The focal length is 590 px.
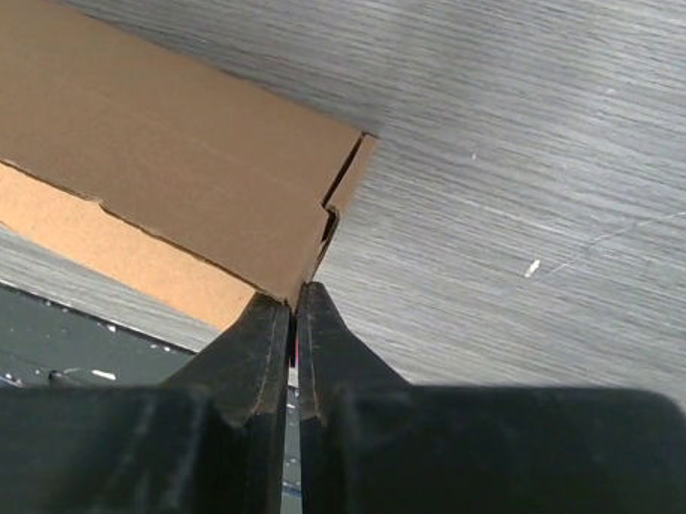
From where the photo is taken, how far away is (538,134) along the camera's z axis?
0.23m

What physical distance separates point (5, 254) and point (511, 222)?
0.25 m

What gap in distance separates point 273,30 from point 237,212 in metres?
0.12

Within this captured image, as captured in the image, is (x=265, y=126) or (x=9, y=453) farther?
(x=265, y=126)

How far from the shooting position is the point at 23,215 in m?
0.13

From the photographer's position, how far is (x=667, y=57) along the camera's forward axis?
0.21 m

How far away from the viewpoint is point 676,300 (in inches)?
9.76

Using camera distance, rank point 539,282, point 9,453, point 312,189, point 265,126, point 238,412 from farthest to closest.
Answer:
1. point 539,282
2. point 265,126
3. point 312,189
4. point 238,412
5. point 9,453

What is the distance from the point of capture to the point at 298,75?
234 millimetres

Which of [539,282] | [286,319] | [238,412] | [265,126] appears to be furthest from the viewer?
[539,282]

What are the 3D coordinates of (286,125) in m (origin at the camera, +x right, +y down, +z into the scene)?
(-0.021, -0.048, 0.210)

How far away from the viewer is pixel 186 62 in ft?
0.76

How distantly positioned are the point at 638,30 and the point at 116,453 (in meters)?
0.23

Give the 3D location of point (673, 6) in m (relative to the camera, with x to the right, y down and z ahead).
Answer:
(0.116, -0.088, 0.208)

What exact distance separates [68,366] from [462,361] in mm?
204

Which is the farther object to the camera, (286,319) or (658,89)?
(658,89)

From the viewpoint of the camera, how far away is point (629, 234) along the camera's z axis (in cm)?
24.0

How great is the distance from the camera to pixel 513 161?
0.773ft

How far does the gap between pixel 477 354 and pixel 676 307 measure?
82 millimetres

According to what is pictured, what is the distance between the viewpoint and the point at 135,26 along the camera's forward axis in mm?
235

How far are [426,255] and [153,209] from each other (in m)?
0.15

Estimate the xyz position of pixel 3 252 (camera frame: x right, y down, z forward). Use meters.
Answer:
(-0.174, -0.002, 0.288)

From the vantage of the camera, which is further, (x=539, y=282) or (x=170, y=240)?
(x=539, y=282)
